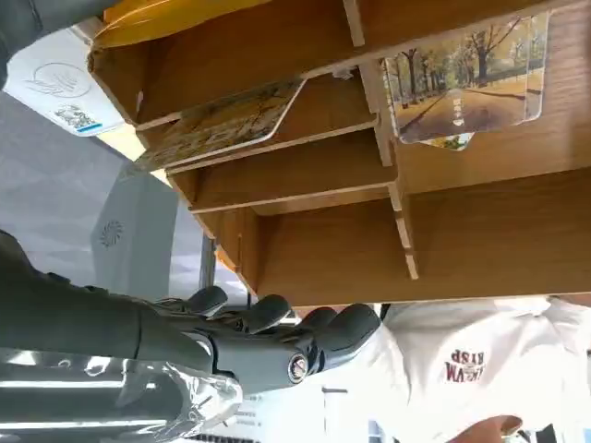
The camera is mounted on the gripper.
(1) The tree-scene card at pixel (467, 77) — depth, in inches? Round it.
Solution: 7 inches
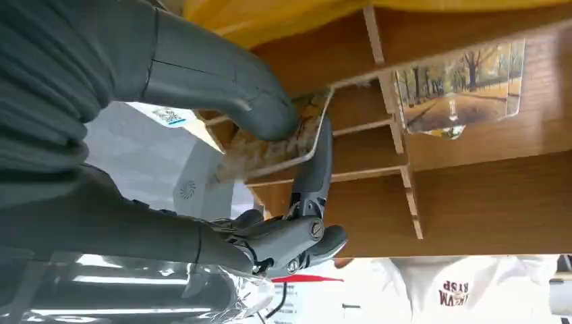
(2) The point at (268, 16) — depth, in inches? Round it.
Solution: 5 inches
